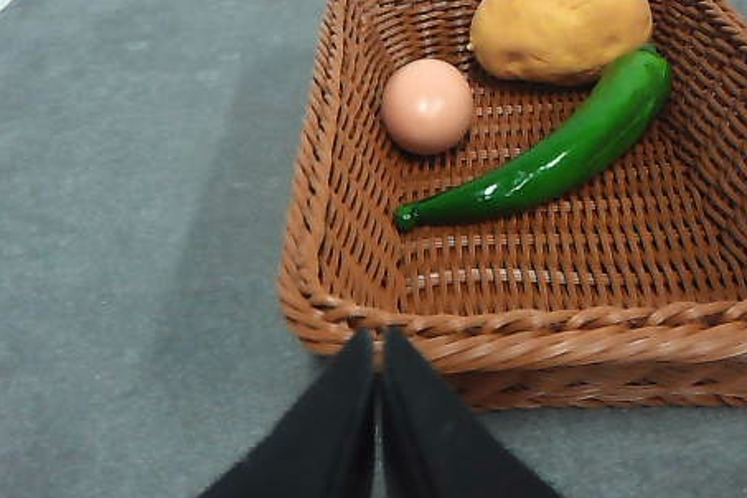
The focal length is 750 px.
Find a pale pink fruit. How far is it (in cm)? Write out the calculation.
Location: (427, 104)
Edge pixels: (381, 107), (472, 107)
Size in pixels = 472 - 381 = 91 px
Physical size ≈ 4.2 cm
Depth = focal length · physical size / size in pixels = 750 · 4.2 / 91 = 34.6 cm
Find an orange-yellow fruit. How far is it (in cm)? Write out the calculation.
Location: (559, 20)
Edge pixels: (472, 22), (652, 22)
Size in pixels = 652 - 472 = 180 px
Physical size ≈ 9.0 cm
Depth = focal length · physical size / size in pixels = 750 · 9.0 / 180 = 37.5 cm
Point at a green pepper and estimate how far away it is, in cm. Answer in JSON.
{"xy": [548, 154], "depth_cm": 30.9}
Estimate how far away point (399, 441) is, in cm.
9.5
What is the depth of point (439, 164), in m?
0.349
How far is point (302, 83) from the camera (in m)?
0.455
